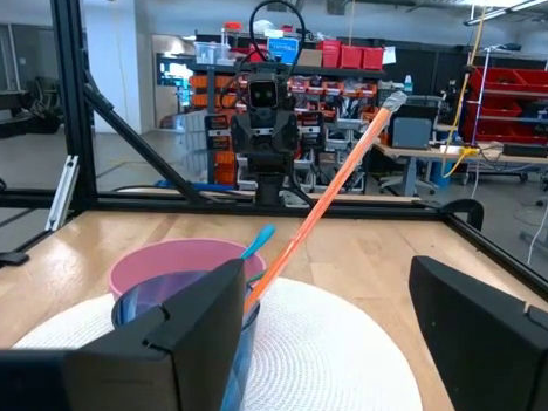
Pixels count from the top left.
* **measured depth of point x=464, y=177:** 4.137 m
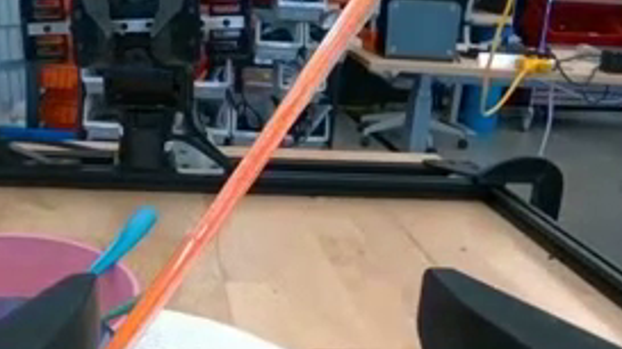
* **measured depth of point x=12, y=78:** 2.670 m
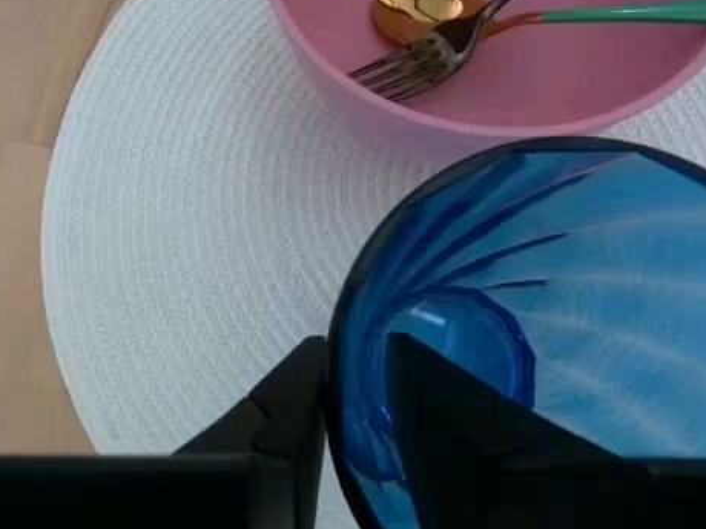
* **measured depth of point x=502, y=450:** 0.060 m
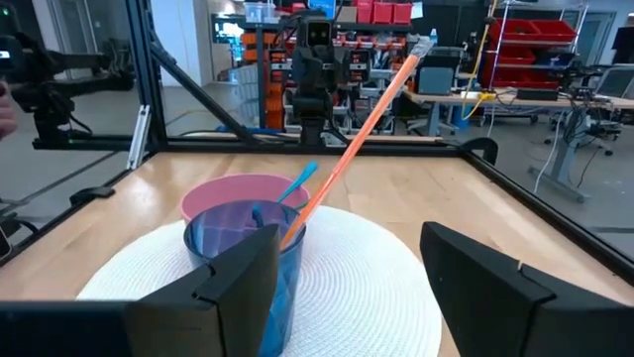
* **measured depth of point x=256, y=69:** 2.667 m
